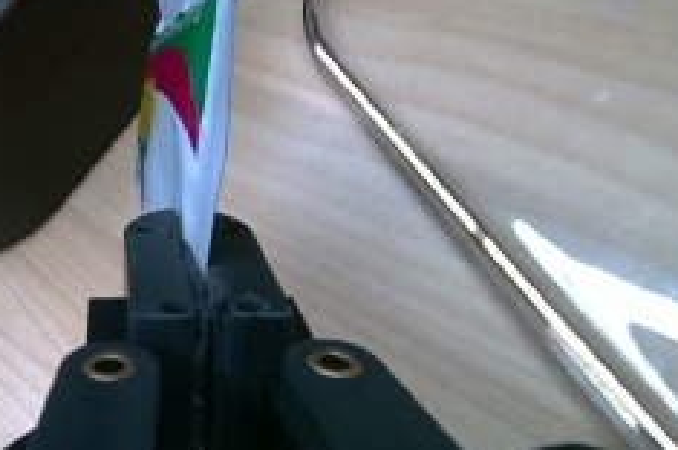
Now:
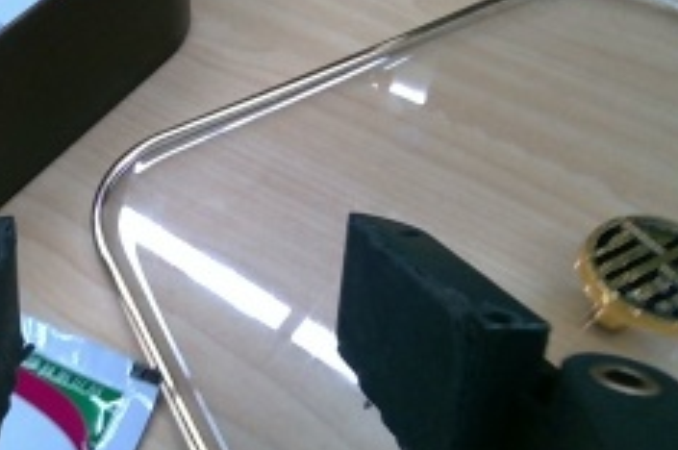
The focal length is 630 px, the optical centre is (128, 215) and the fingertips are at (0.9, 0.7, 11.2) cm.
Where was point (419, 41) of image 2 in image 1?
out of view
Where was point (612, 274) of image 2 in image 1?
out of view
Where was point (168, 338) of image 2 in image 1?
[421, 134]
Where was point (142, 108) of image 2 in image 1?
out of view
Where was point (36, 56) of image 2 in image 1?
out of view
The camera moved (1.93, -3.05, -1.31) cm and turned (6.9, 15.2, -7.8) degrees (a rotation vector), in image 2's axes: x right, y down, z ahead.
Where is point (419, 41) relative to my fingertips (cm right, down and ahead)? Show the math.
Same point in image 1: out of view, so can't triangulate
Estimated depth ≈ 25.3 cm
Right of the camera ≈ 11.8 cm
Down from the camera ≈ -7.1 cm
Offset = (right, down, depth) − fingertips = (11.8, -7.1, 25.3) − (0.9, 0.7, 11.2) = (10.9, -7.8, 14.1) cm
Is that point where the fingertips would close? no
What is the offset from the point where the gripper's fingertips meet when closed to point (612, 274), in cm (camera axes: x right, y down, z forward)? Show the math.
Same point in image 1: out of view, so can't triangulate
Estimated depth ≈ 16.0 cm
Right of the camera = (x − centre x) × depth ÷ focal length = (612 − 128) × 16.0 ÷ 630 = 12.3 cm
Down from the camera = (y − centre y) × depth ÷ focal length = (274 − 215) × 16.0 ÷ 630 = 1.5 cm
Offset = (right, down, depth) − fingertips = (12.3, 1.5, 16.0) − (0.9, 0.7, 11.2) = (11.4, 0.8, 4.8) cm
Is that point where the fingertips would close? no
